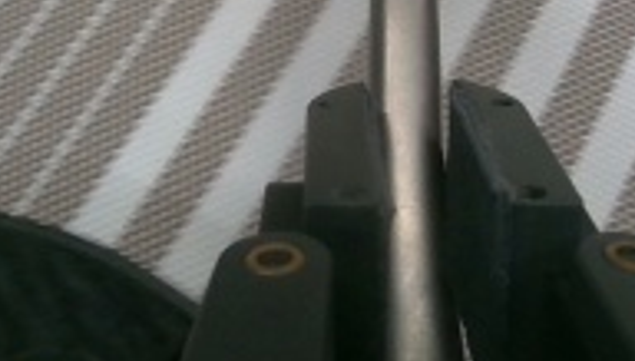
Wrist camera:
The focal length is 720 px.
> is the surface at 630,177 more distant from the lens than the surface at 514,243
Yes.
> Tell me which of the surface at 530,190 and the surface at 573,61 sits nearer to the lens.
surface at 530,190
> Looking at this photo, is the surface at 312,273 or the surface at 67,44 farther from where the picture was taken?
surface at 67,44
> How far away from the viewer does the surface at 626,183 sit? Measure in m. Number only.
0.155
